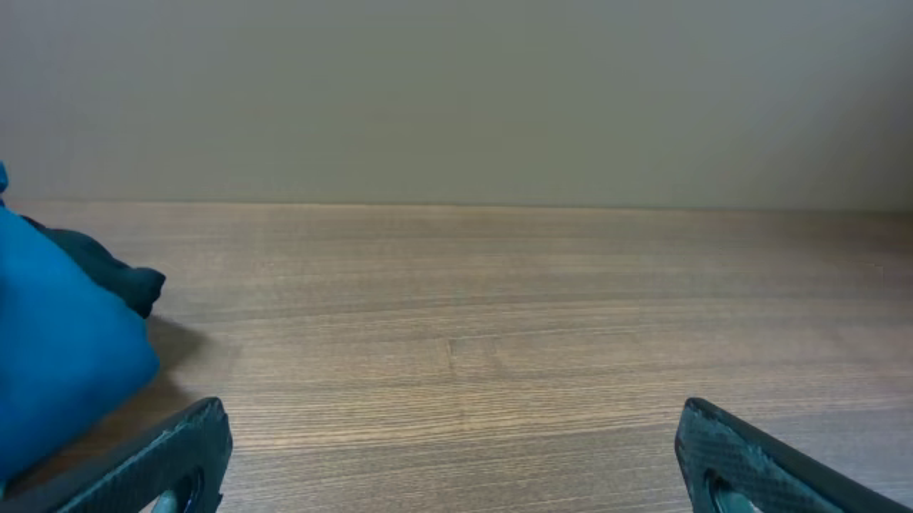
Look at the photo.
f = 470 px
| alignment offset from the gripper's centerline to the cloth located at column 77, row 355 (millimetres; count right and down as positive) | -191, 73 |
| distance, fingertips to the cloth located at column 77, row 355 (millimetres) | 234 |
